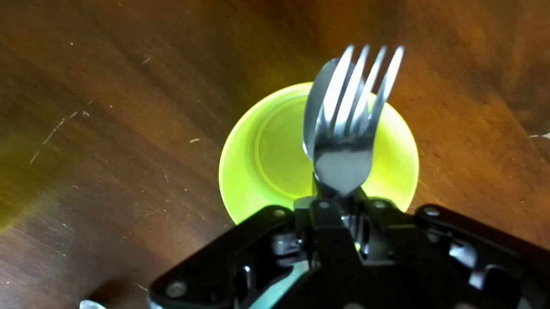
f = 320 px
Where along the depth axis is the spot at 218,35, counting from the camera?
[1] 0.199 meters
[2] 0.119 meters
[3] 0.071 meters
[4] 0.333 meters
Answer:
[1] 0.199 meters
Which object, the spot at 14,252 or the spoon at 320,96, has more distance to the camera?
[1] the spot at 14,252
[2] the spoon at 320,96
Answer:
[1] the spot at 14,252
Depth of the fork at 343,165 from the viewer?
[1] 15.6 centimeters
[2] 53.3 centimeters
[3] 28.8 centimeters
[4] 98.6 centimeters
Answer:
[1] 15.6 centimeters
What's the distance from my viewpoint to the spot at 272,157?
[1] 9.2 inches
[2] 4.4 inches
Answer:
[1] 9.2 inches
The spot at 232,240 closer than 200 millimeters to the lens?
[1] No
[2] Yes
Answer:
[2] Yes
